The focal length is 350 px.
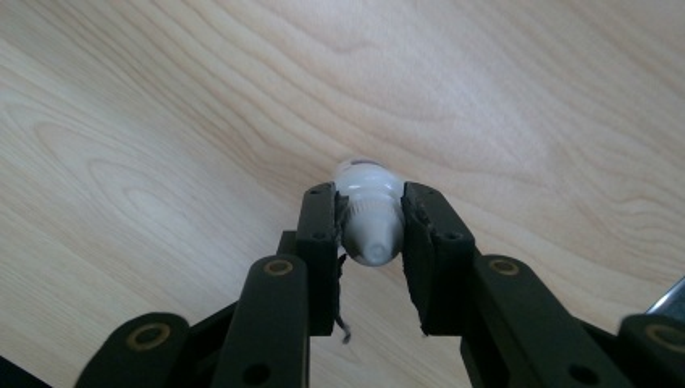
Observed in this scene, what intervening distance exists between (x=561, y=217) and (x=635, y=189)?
38 millimetres

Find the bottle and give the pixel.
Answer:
(370, 217)

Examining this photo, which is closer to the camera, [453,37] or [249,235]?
[453,37]

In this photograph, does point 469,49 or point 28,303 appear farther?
point 28,303

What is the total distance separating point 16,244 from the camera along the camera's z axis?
18.4 cm

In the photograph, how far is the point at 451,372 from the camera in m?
0.20

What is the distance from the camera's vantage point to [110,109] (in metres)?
0.17

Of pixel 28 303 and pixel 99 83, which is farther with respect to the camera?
pixel 28 303

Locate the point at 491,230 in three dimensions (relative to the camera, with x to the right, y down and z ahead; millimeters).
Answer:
(77, 18, 178)

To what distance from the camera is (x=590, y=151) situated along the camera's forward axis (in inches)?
6.65

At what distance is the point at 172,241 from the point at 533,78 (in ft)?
0.64

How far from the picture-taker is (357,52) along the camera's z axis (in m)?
0.16

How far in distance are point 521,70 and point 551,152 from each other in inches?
1.67

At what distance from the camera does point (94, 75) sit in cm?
16.5

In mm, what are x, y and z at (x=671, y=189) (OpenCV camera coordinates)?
(163, -2, 172)

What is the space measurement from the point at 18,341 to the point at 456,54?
0.28 meters

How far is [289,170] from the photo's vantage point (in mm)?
173

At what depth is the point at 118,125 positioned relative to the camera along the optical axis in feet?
0.56
